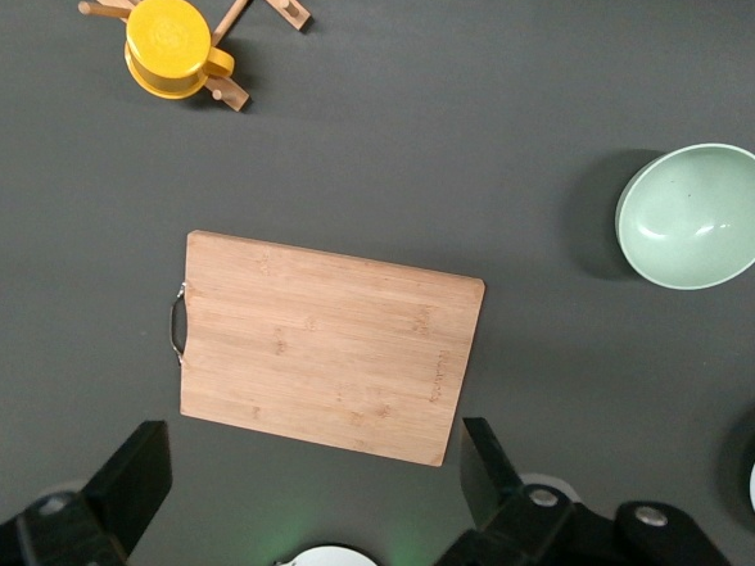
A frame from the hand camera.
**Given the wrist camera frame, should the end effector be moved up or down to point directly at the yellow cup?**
To be aimed dead at the yellow cup, I should move in my camera view up.

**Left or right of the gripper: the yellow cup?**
To bring the tool in line with the yellow cup, nudge it left.

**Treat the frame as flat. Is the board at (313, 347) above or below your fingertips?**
In the frame, the board at (313, 347) is above the fingertips.

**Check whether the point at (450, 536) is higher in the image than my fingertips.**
No.

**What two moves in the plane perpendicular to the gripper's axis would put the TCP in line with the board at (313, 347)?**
The alignment correction needed for the board at (313, 347) in the tool frame is 0.030 m to the left and 0.070 m down.

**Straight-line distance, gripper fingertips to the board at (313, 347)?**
Right now, the board is 0.412 m from the gripper tips.

